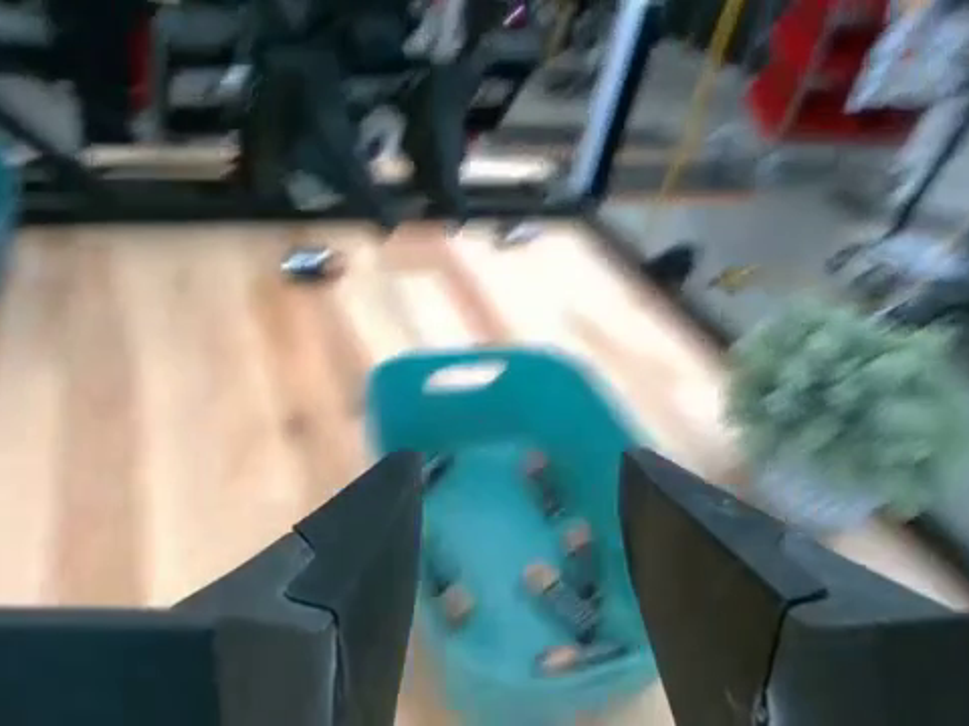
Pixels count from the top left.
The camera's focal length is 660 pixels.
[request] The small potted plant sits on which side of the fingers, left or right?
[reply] right
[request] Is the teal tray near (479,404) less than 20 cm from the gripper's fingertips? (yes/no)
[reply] no
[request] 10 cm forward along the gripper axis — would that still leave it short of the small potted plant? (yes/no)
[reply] yes
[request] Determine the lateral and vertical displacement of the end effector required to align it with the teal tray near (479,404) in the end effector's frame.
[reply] right 0.6 cm, down 11.8 cm
